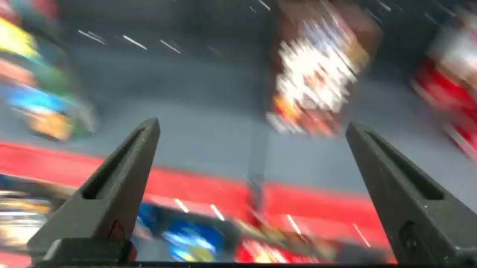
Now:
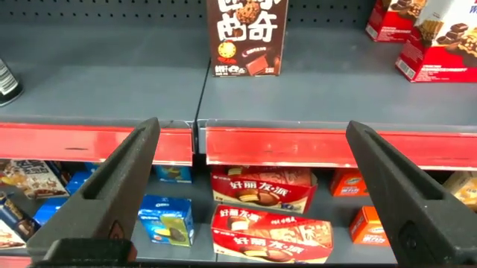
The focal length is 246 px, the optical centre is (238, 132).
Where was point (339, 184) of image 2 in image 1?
hidden
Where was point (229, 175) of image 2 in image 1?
hidden
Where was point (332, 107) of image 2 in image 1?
hidden
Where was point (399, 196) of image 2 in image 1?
on the gripper
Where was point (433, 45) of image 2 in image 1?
out of view
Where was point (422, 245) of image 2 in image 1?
on the gripper
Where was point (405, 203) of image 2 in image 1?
on the gripper
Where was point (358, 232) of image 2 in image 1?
out of view
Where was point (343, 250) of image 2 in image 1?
out of view
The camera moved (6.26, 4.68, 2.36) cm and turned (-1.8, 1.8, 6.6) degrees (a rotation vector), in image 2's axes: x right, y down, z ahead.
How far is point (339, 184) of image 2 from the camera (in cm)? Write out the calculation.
In image 1: hidden, so can't triangulate
Depth by eye: about 63.1 cm
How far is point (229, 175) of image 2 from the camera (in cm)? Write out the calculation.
In image 1: hidden, so can't triangulate
Depth by eye: about 58.5 cm
